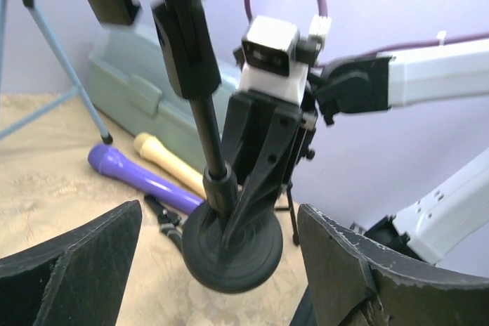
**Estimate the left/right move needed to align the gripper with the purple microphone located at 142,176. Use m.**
left 0.146

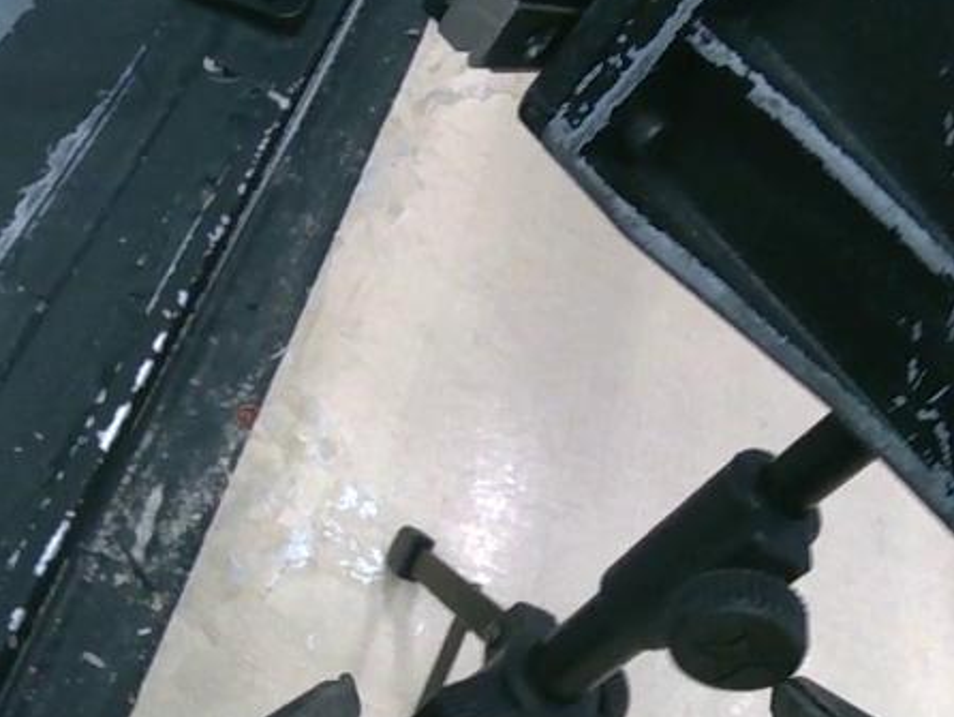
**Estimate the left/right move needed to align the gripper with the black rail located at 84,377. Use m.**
left 0.163

